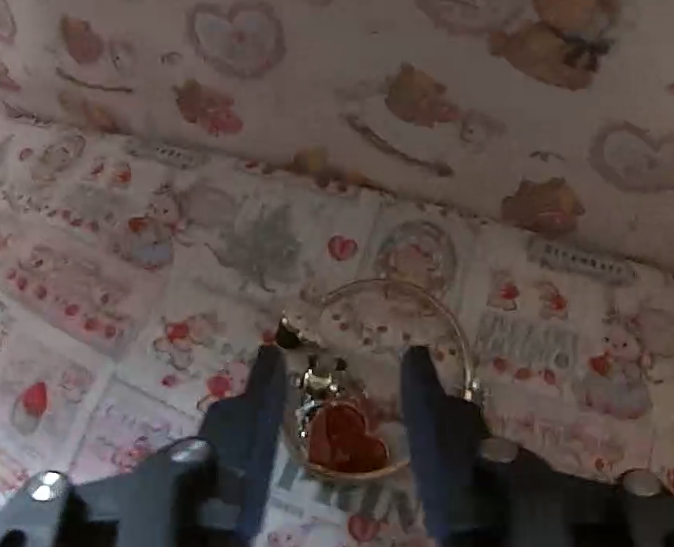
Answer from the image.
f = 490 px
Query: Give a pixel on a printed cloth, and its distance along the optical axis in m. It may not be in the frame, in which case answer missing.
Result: [30, 334], 0.15 meters
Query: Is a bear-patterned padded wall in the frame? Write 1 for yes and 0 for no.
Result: 1
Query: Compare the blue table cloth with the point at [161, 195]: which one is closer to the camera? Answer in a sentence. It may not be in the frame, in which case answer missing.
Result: missing
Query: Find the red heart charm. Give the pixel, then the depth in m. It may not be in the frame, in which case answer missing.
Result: [346, 440], 0.13 meters
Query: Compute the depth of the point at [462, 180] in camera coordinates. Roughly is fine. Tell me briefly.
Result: 0.16 meters, roughly.
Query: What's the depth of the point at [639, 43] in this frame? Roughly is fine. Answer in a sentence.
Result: The camera is 0.09 meters from the point at [639, 43].
